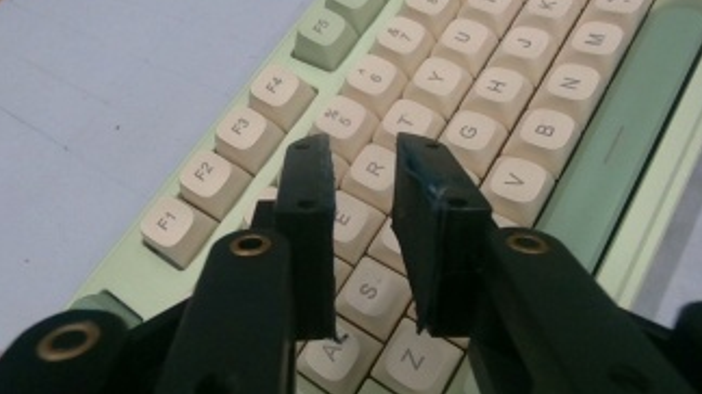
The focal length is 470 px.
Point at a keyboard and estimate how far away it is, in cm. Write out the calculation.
Position in the image: (542, 55)
Edges: (297, 24), (638, 287)
Apparent size = sqrt((638 - 297)^2 + (287 - 24)^2) = 431 px
True size ≈ 13.4 cm
Distance from the camera = focal length * true size / apparent size = 470 * 13.4 / 431 = 14.6 cm
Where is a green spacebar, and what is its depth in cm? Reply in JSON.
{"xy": [588, 200], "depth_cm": 12.5}
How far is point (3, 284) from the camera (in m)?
0.199
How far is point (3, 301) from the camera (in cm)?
19.4
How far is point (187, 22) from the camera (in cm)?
25.0
